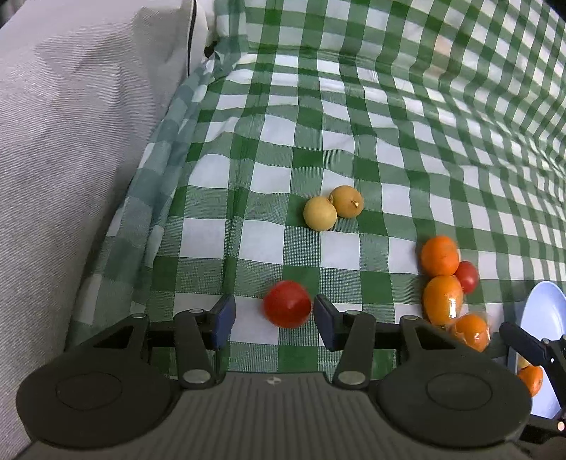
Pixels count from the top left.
The side of the image the red tomato at (287, 305) must move toward to reach the green checked cloth at (431, 106) is the right.
the green checked cloth at (431, 106) is the destination; in depth from the camera, the red tomato at (287, 305) goes farther
In this shot, the vertical image direction of the green checked cloth at (431, 106) with respect to the red tomato at (287, 305) is up.
